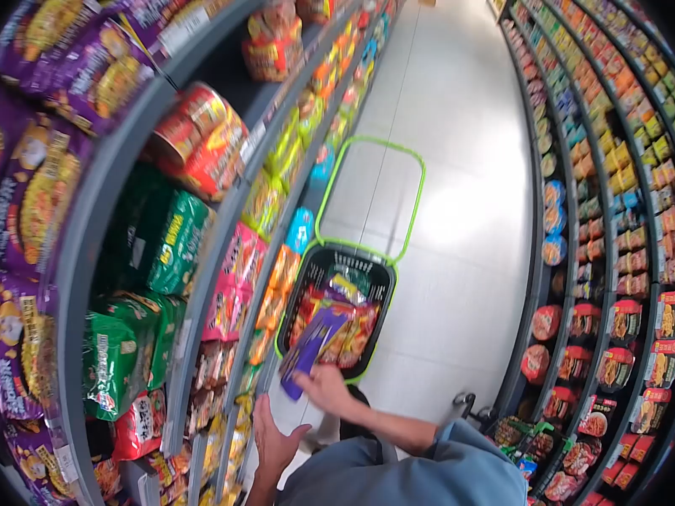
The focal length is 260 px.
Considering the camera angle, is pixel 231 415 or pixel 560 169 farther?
pixel 560 169

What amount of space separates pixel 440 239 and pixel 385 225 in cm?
35.3

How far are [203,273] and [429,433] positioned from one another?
1.838 feet

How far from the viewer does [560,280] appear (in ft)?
3.934

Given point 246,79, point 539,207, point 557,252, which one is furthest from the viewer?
point 539,207

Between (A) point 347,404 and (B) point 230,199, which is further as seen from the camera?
(B) point 230,199

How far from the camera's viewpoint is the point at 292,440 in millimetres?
401

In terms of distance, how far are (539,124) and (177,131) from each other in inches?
90.88

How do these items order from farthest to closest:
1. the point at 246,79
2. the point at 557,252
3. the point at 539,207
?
1. the point at 539,207
2. the point at 557,252
3. the point at 246,79

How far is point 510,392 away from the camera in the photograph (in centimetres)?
114.6

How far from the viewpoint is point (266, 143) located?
60.2 cm

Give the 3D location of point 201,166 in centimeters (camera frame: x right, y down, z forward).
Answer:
(-26.6, -17.0, 43.8)

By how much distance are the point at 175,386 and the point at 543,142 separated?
2367mm

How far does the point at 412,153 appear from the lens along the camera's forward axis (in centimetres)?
101.7

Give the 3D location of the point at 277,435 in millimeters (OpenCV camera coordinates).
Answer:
(-113, 352, 396)

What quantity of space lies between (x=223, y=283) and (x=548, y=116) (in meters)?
2.369

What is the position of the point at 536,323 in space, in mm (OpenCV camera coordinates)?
(1206, 429, 1179)

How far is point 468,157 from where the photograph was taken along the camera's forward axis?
1588 mm

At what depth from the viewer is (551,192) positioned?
4.186 ft

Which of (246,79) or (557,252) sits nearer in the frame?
(246,79)

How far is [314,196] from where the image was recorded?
4.229 feet

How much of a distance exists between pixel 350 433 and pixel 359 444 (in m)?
0.215

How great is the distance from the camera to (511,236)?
56.08 inches
